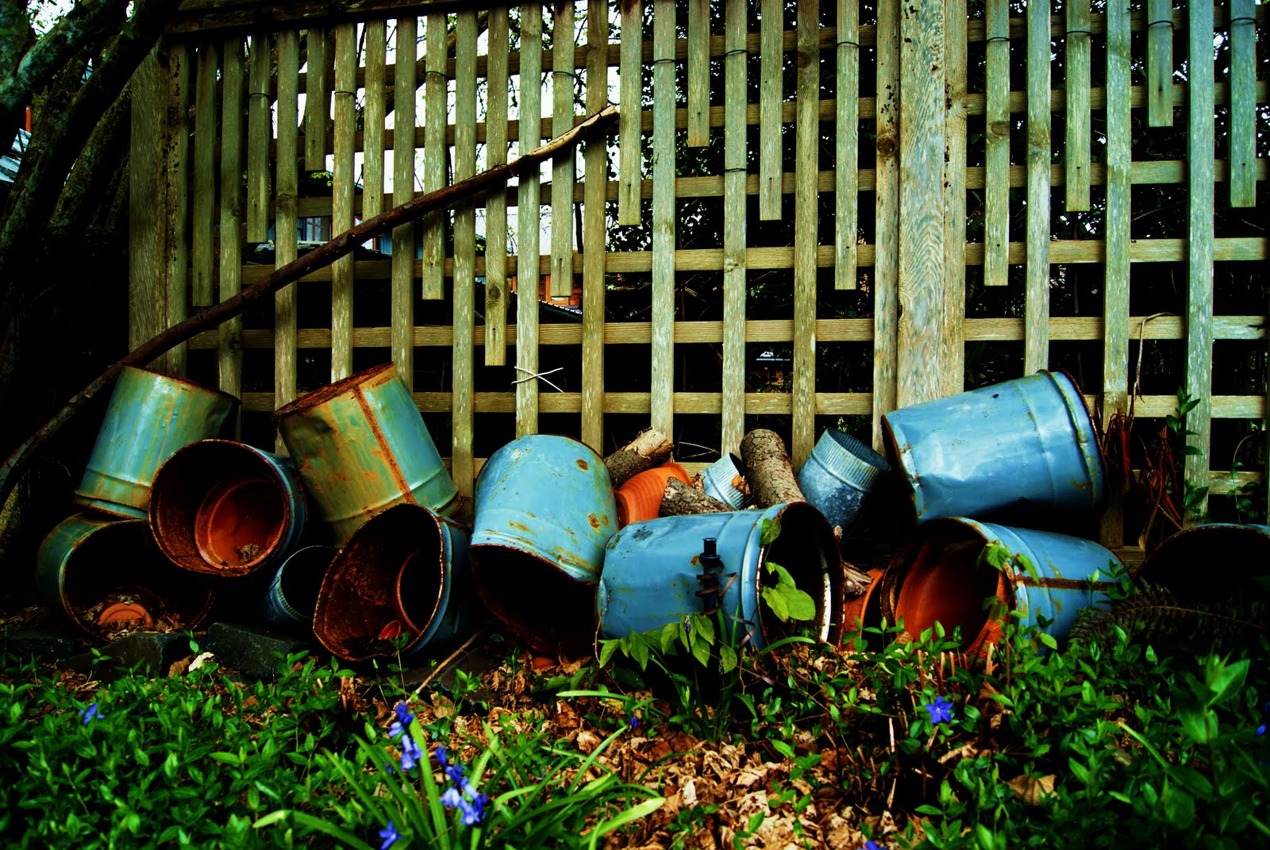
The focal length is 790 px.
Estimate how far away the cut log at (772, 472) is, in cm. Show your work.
Opposite edges: (758, 428), (780, 503)
Physical size ≈ 25.8 cm
Size in pixels = √((780 − 758)² + (503 − 428)²) = 78 px
Distance = focal length × physical size ÷ size in pixels = 790 × 25.8 ÷ 78 = 261.3 cm
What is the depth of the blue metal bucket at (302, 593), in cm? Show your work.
Opposite edges: (313, 545), (284, 631)
Physical size ≈ 30.4 cm
Size in pixels = √((313 − 284)² + (631 − 545)²) = 91 px
Distance = focal length × physical size ÷ size in pixels = 790 × 30.4 ÷ 91 = 263.9 cm
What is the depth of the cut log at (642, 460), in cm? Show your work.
Opposite edges: (609, 476), (671, 441)
Physical size ≈ 25.5 cm
Size in pixels = √((671 − 609)² + (476 − 441)²) = 71 px
Distance = focal length × physical size ÷ size in pixels = 790 × 25.5 ÷ 71 = 283.7 cm
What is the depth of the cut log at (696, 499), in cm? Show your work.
Opposite edges: (658, 515), (734, 509)
Physical size ≈ 24.6 cm
Size in pixels = √((734 − 658)² + (515 − 509)²) = 76 px
Distance = focal length × physical size ÷ size in pixels = 790 × 24.6 ÷ 76 = 255.7 cm
